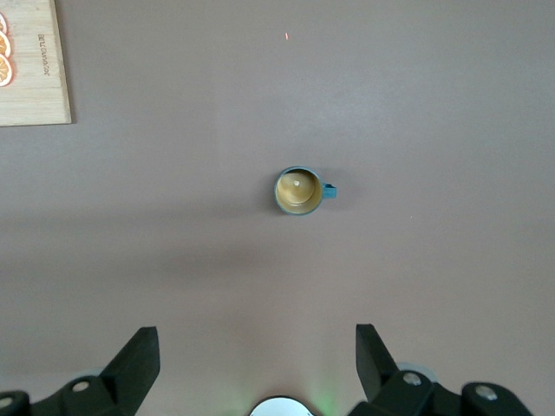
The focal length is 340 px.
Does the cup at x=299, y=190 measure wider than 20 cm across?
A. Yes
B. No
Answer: B
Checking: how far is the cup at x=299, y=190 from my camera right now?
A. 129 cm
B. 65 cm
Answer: B
